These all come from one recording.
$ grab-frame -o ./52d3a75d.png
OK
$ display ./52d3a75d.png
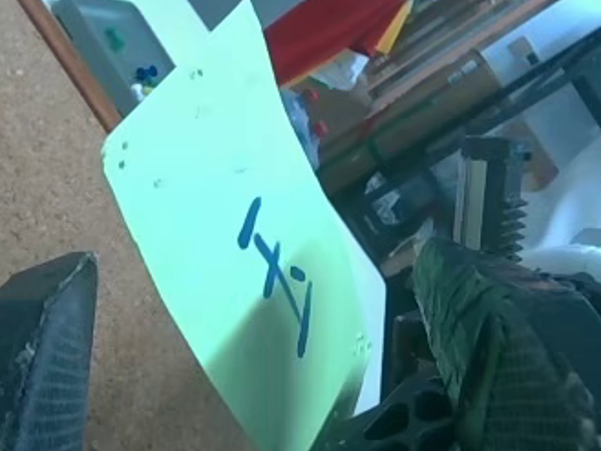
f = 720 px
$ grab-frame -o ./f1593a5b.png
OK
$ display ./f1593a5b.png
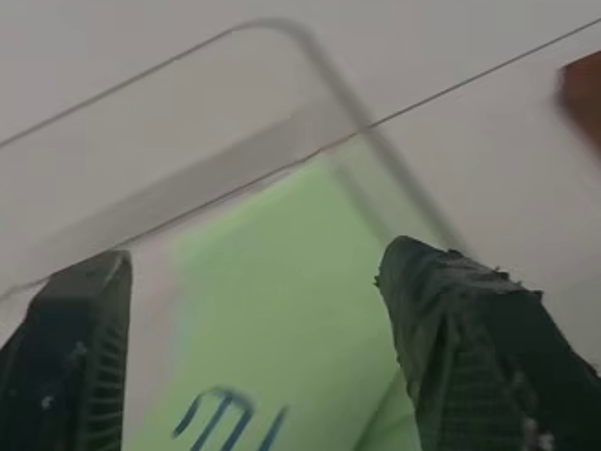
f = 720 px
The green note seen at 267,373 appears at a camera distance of 0.184 meters.
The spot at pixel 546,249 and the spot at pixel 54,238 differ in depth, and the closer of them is the spot at pixel 546,249.
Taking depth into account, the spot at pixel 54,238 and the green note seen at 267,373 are 0.089 meters apart.
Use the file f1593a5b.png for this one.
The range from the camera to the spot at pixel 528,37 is 0.225 meters.
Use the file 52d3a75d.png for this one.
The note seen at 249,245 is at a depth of 0.124 meters.
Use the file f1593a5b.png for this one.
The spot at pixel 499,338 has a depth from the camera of 0.072 meters.
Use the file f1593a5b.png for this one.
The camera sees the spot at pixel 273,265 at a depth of 0.206 meters.
